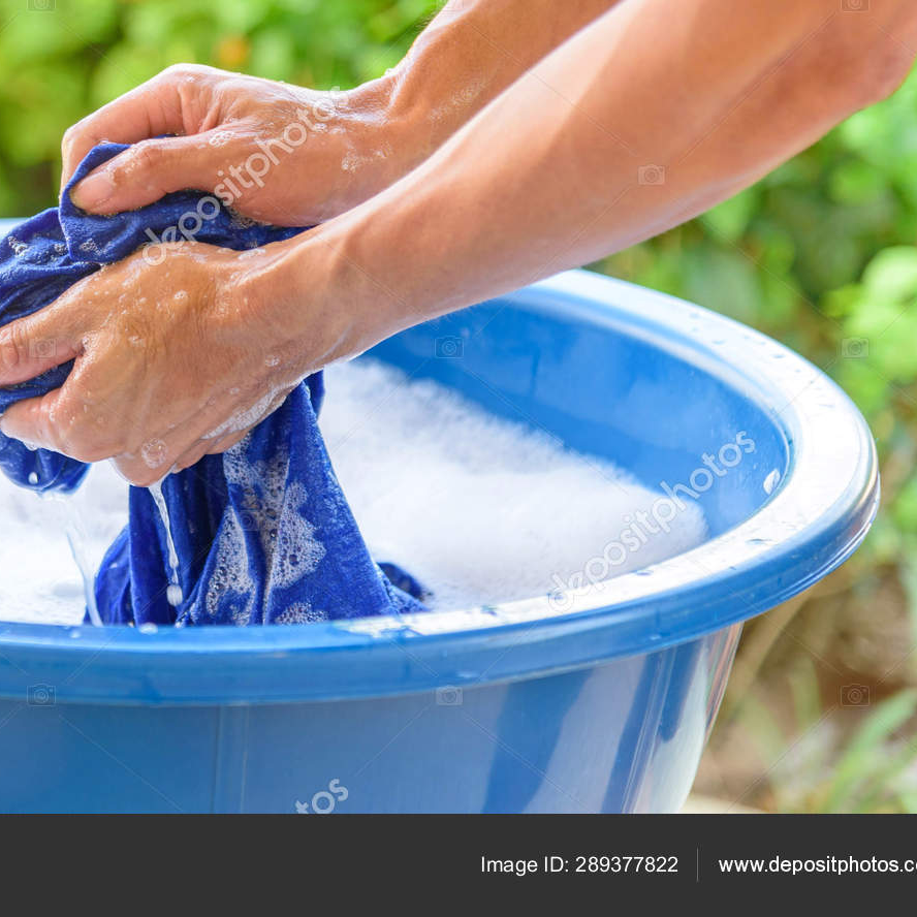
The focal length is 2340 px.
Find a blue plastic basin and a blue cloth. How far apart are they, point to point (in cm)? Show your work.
Blue plastic basin: pixel (138, 690), depth ~ 84.9 cm
Blue cloth: pixel (213, 504), depth ~ 108.8 cm
Gap in the image plane ~ 5.8 cm
Depth gap = 108.8 - 84.9 = 23.9 cm
Total distance = sqrt(gap in the image plane**2 + depth gap**2) = sqrt(5.8**2 + 23.9**2) = 24.6 cm
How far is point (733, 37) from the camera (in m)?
0.79
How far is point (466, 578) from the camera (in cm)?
113.4
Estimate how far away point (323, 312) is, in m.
0.93
